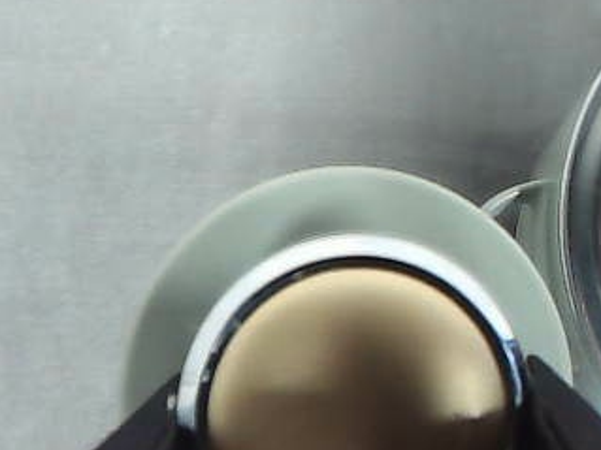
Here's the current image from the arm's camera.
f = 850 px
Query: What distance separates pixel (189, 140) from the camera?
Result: 49.1 centimeters
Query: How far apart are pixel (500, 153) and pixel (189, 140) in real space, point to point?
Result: 17.5 centimeters
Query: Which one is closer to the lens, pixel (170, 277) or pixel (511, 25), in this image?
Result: pixel (170, 277)
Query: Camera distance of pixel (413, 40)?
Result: 48.4 centimeters
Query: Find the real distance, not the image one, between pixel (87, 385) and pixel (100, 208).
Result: 9.6 centimeters
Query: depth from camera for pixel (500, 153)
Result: 46.0 centimeters
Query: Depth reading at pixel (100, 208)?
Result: 48.9 centimeters
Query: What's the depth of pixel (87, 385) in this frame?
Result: 46.5 centimeters
